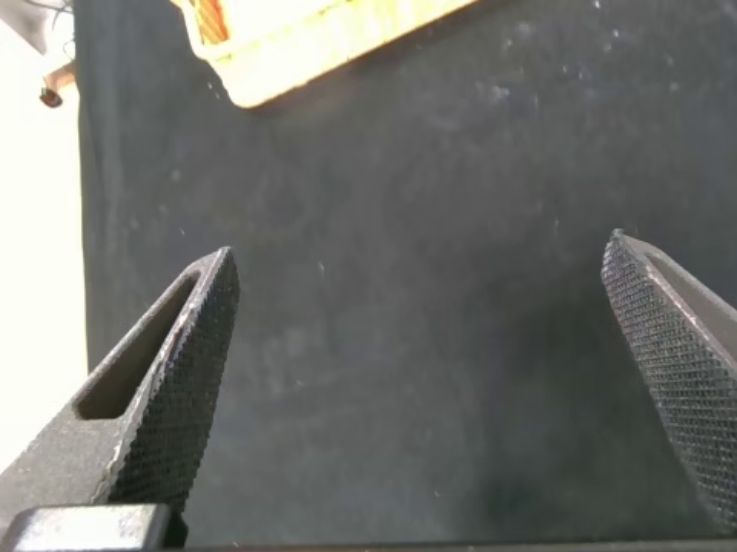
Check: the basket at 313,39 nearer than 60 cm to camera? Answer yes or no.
yes

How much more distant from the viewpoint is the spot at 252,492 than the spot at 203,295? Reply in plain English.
The spot at 252,492 is farther from the camera than the spot at 203,295 by 23.0 cm.

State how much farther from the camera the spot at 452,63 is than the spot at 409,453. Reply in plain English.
Seen from the camera, the spot at 452,63 lies further off than the spot at 409,453 by about 12.6 cm.

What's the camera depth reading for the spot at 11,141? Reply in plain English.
Along the camera's viewing axis, the spot at 11,141 is 179.4 cm out.

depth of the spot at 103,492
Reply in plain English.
The spot at 103,492 sits 6.7 cm from the camera.

